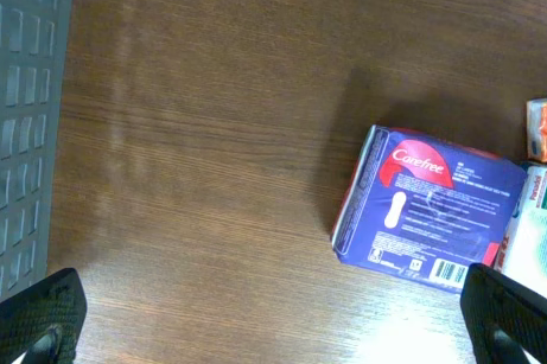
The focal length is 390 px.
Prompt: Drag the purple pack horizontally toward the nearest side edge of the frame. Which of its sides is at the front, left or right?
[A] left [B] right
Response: [B] right

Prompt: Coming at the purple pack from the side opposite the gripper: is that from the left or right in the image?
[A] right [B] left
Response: [A] right

